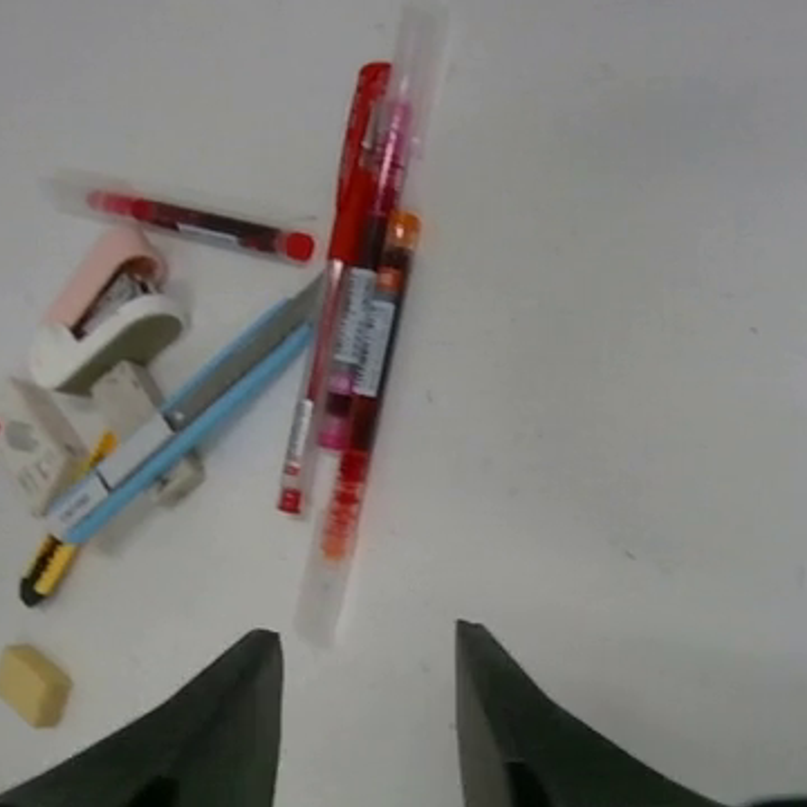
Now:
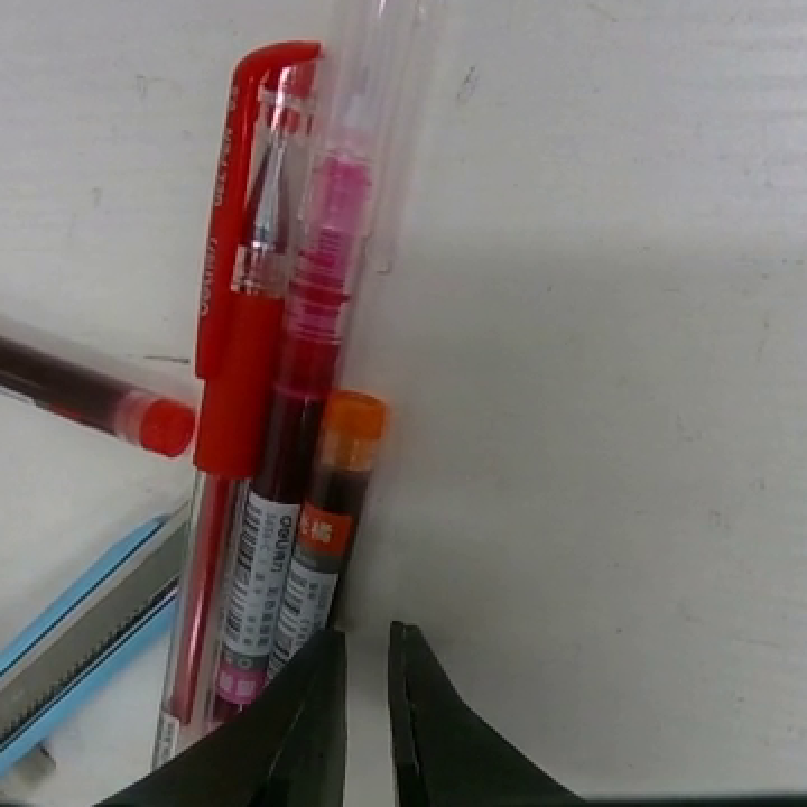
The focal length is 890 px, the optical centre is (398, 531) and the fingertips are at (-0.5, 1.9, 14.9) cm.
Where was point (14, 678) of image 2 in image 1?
[198, 388]
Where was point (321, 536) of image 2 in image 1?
[386, 282]
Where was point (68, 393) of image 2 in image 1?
[253, 234]
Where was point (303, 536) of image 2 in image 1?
[377, 285]
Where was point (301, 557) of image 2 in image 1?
[376, 295]
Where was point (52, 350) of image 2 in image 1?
[246, 218]
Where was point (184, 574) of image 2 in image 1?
[313, 320]
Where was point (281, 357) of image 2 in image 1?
[372, 196]
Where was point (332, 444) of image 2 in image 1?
[394, 235]
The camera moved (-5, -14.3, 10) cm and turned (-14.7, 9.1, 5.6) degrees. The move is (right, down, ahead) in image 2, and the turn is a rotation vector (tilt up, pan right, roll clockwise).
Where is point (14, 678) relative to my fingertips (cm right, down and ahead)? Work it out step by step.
Same point in image 1: (198, 388)
Lens distortion: small
Without the rotation = (198, 388) rotated by (14.7, -9.1, -5.6) degrees = (-8, 154)
Shift in y = 154 - 678 = -524 px
Pixels from centre = 154 - 531 = -377 px
Depth = (focal length * move down - pixels from centre * move ahead) / shift = (890 * (-14.3) - (-377) * 10) / (-524) = (-12727 - (-3770)) / (-524) = -8957 / (-524) = 17.1 cm
Right of the camera = (x - centre x) * depth / focal length = (14 - 398) * 17.1 / 890 = -7.4 cm
Down from the camera = (y - centre y) * depth / focal length = (678 - 531) * 17.1 / 890 = 2.8 cm
Offset = (right, down, depth) - fingertips = (-7.4, 2.8, 17.1) - (-0.5, 1.9, 14.9) = (-6.9, 0.9, 2.2) cm
Between the fingers? no
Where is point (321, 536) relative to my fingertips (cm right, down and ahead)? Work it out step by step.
Same point in image 1: (386, 282)
Lens distortion: small
Without the rotation = (386, 282) rotated by (14.7, -9.1, -5.6) degrees = (193, 13)
Shift in y = 13 - 536 = -523 px
Pixels from centre = 13 - 531 = -518 px
Depth = (focal length * move down - pixels from centre * move ahead) / shift = (890 * (-14.3) - (-518) * 10) / (-523) = (-12727 - (-5180)) / (-523) = -7547 / (-523) = 14.4 cm
Right of the camera = (x - centre x) * depth / focal length = (321 - 398) * 14.4 / 890 = -1.2 cm
Down from the camera = (y - centre y) * depth / focal length = (536 - 531) * 14.4 / 890 = 0.1 cm
Offset = (right, down, depth) - fingertips = (-1.2, 0.1, 14.4) - (-0.5, 1.9, 14.9) = (-0.7, -1.8, -0.5) cm
Between the fingers? maybe
